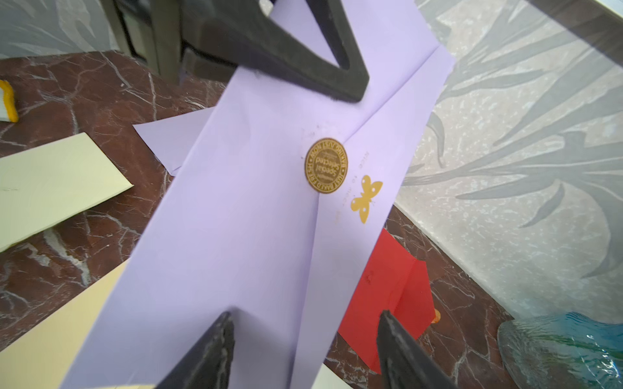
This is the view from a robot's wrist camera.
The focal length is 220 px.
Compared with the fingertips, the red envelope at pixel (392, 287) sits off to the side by 15.5 centimetres to the right.
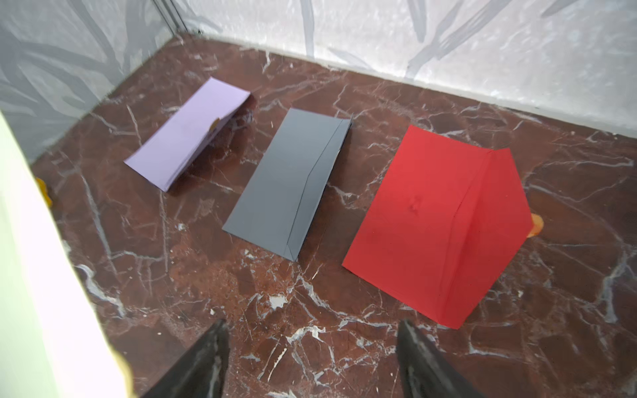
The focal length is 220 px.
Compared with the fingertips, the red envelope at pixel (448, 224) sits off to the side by 16.1 centimetres to the right.
